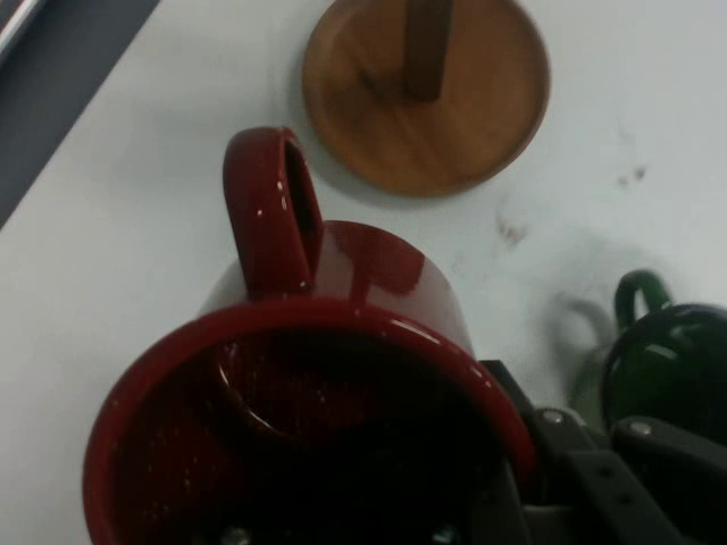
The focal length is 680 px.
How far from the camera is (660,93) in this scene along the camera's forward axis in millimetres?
422

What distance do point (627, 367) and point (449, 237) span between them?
0.436 feet

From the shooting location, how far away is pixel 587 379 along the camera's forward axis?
385 millimetres

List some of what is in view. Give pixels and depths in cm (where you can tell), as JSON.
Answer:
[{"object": "green mug", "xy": [670, 375], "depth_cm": 31.5}, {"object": "red mug", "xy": [317, 375]}]

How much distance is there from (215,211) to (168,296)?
5.7 centimetres

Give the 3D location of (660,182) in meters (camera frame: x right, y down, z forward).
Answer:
(0.175, -0.053, 0.410)

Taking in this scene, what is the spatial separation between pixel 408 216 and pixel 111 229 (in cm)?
17.7

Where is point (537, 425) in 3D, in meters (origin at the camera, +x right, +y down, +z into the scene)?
(0.033, 0.030, 0.132)

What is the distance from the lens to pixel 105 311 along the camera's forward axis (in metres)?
0.402

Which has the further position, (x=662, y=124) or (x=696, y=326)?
(x=662, y=124)

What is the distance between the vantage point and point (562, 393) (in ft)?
1.268

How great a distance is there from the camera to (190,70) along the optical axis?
43.3 centimetres

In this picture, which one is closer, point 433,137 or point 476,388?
point 476,388

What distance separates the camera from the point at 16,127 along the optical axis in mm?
429

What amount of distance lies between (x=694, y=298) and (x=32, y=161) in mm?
401

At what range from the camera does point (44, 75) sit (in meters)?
0.436

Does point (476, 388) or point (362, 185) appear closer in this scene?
point (476, 388)

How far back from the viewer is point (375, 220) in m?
0.409
